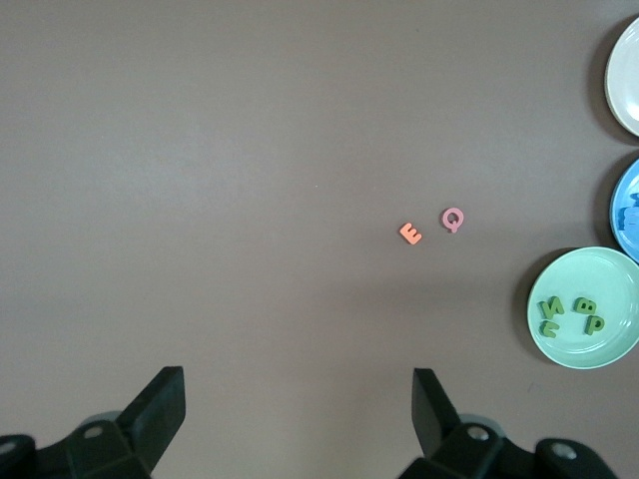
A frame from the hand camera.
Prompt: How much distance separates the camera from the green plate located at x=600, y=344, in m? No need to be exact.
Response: approximately 0.63 meters

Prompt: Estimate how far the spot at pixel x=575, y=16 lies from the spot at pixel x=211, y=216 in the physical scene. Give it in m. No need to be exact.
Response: approximately 0.63 meters

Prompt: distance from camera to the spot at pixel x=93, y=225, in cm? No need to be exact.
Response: approximately 59 centimeters

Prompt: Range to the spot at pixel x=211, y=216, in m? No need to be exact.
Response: approximately 0.60 meters

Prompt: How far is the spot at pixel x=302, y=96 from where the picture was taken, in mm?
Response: approximately 581 millimeters

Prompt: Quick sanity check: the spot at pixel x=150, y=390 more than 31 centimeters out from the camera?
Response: no

